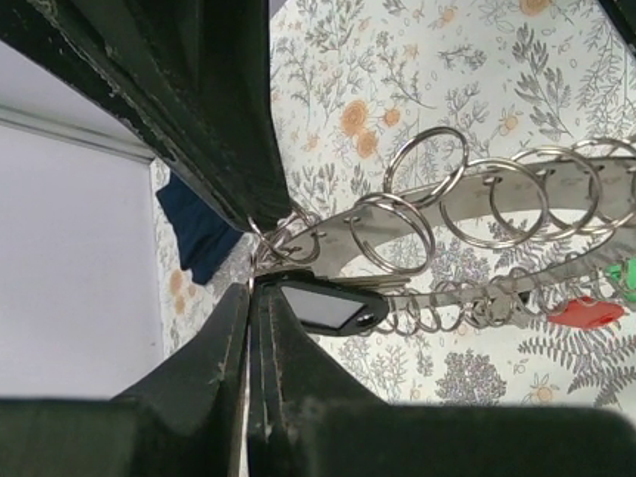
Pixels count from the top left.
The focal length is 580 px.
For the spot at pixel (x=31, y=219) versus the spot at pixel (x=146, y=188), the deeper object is the spot at pixel (x=146, y=188).
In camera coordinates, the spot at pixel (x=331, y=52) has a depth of 67.3 cm.
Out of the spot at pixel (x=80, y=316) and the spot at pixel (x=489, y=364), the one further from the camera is the spot at pixel (x=80, y=316).
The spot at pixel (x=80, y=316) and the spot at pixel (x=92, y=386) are 10.5 cm apart.
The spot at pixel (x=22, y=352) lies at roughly 74.5 cm from the camera.
